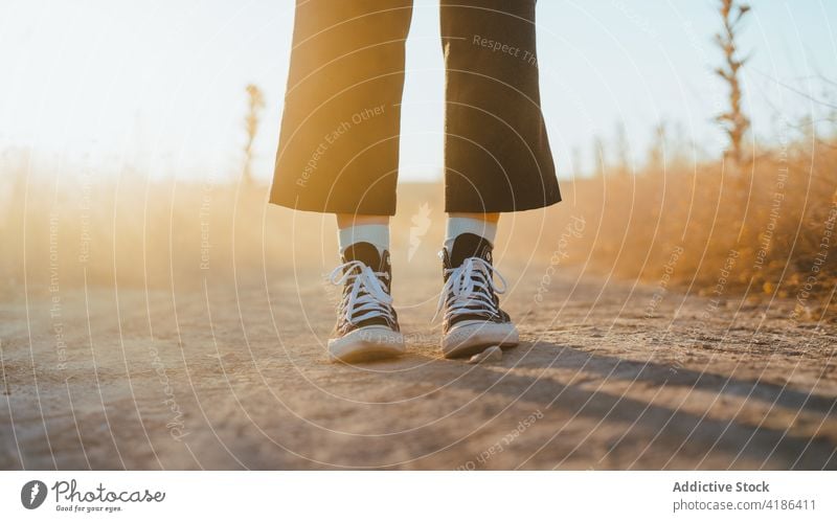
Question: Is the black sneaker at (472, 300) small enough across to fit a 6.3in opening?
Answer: yes

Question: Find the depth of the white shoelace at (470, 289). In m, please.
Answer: 1.349m

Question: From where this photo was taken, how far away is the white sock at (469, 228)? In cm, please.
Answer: 137.5cm

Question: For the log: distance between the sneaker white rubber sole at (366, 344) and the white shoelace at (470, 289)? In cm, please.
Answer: 16.5cm

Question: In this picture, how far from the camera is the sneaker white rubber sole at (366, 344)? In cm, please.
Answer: 130.2cm

